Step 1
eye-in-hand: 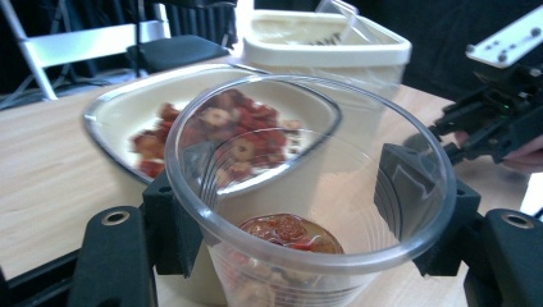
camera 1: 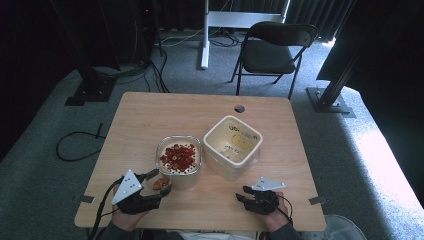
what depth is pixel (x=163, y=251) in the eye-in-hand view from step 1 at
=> Roughly 0.08 m.
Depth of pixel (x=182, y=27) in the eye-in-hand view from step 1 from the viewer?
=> Roughly 2.05 m.
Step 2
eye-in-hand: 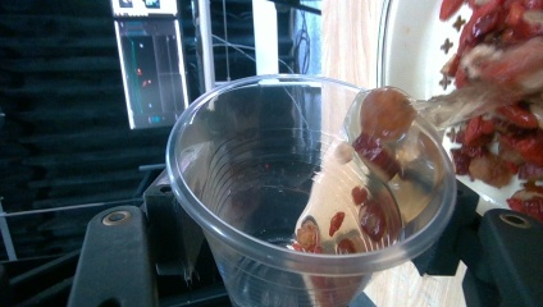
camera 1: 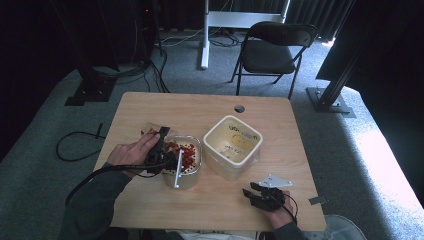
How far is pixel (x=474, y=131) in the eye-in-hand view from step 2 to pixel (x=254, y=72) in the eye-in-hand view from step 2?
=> Roughly 2.01 m.
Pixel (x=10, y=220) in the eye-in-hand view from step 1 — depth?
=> Roughly 0.26 m.
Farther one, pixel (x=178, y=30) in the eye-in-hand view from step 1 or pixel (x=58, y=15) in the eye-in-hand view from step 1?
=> Pixel (x=178, y=30) in the eye-in-hand view from step 1.
